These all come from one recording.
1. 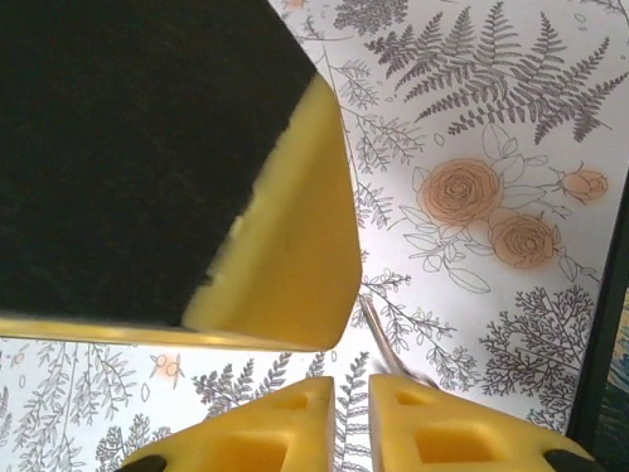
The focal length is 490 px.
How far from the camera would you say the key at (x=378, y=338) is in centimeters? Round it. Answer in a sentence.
It's roughly 22 cm from the lens.

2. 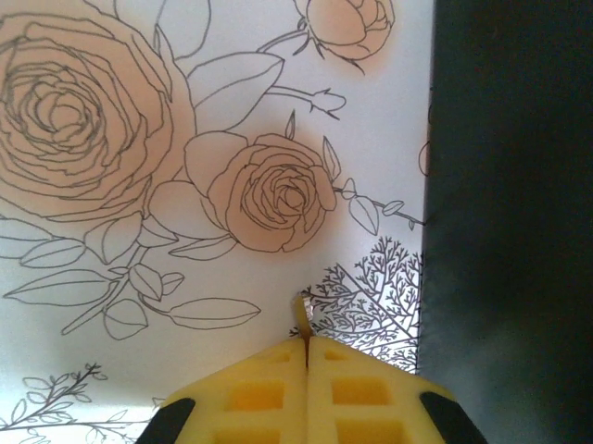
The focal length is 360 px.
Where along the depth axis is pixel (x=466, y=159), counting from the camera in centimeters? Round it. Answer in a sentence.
That's 8 cm.

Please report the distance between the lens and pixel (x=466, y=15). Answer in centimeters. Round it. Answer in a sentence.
That's 7 cm.

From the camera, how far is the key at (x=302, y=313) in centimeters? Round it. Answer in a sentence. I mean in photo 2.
It's roughly 9 cm from the lens.

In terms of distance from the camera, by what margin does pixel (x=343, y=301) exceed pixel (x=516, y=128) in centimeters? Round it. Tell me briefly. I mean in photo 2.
3 cm farther.

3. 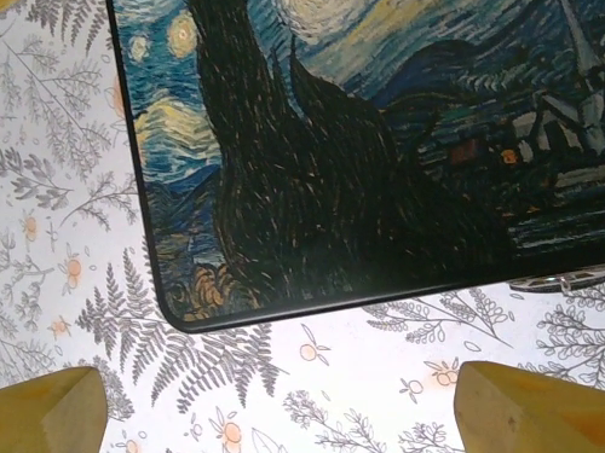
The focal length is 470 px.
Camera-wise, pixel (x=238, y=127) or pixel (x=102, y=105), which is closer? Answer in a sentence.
It's pixel (x=238, y=127).

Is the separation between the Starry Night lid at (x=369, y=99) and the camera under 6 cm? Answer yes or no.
no

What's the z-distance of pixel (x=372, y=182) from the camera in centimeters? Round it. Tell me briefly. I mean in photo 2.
Looks like 9 cm.

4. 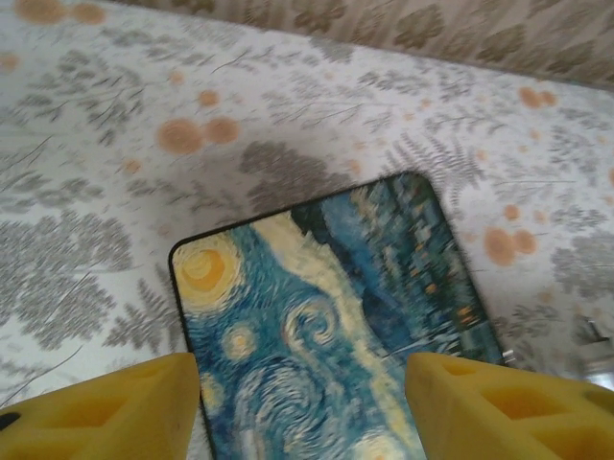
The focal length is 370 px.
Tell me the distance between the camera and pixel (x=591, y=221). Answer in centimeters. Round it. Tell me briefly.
Looks like 50 cm.

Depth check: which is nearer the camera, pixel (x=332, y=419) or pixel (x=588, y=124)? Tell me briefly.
Pixel (x=332, y=419), it seems.

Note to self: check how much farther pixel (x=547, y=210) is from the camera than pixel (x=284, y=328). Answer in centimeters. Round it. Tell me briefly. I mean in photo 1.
Estimated 16 cm.

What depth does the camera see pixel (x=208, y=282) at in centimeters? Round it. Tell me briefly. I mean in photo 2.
8 cm from the camera.

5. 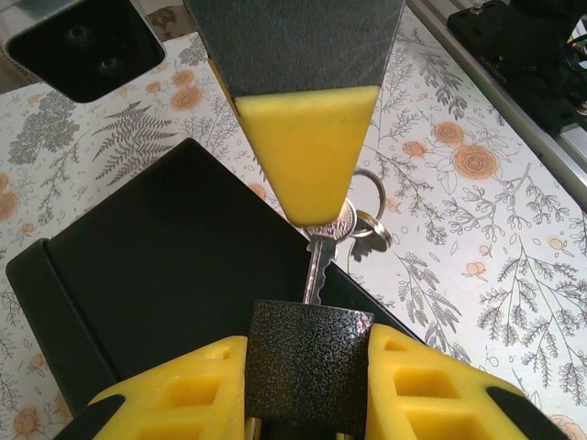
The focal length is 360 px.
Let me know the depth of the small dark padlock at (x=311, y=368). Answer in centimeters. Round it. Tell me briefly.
Looks like 8 cm.

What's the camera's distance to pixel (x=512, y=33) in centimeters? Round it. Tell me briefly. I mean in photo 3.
Around 11 cm.

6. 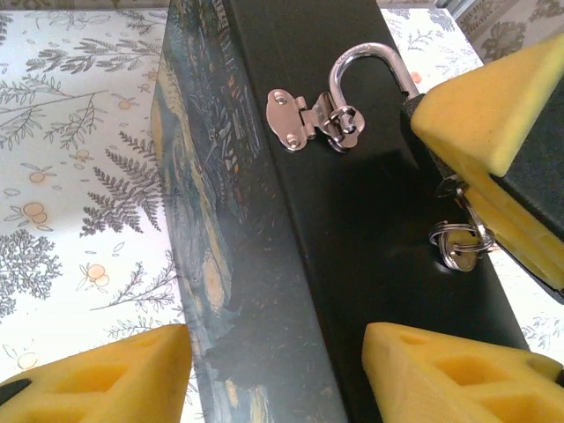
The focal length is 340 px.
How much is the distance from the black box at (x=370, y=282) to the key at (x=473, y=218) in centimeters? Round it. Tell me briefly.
About 4 cm, straight-line.

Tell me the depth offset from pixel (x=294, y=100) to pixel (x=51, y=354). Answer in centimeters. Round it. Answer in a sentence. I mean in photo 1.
That's about 24 cm.

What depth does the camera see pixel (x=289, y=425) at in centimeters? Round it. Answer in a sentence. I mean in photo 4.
It's roughly 21 cm from the lens.

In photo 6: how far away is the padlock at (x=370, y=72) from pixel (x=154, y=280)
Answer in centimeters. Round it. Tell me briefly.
Approximately 20 cm.

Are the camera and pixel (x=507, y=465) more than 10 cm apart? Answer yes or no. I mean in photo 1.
no

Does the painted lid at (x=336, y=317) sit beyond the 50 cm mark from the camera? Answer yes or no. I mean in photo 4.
no

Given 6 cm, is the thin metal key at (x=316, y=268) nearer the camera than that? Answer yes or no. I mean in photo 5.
no

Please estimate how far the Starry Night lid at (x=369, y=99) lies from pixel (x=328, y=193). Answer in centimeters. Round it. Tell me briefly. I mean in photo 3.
Close to 3 cm.

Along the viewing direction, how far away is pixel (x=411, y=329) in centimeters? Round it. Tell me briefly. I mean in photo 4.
23 cm from the camera.

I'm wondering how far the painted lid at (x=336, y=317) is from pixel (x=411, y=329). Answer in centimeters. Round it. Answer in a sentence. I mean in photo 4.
It's about 5 cm.

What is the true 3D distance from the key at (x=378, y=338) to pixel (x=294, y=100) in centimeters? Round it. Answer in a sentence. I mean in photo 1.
My estimate is 18 cm.

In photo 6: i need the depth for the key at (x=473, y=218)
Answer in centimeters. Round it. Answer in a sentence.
It's about 11 cm away.

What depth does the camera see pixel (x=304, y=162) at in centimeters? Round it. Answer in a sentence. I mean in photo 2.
That's 8 cm.

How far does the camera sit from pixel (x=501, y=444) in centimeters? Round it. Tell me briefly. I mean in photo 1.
Maybe 7 cm.

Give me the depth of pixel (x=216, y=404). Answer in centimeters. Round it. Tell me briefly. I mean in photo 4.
Roughly 21 cm.

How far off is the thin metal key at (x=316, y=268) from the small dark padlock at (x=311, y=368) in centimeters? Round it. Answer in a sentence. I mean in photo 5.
It's about 3 cm.

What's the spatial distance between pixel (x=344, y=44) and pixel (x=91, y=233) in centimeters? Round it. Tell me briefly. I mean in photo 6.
Approximately 21 cm.

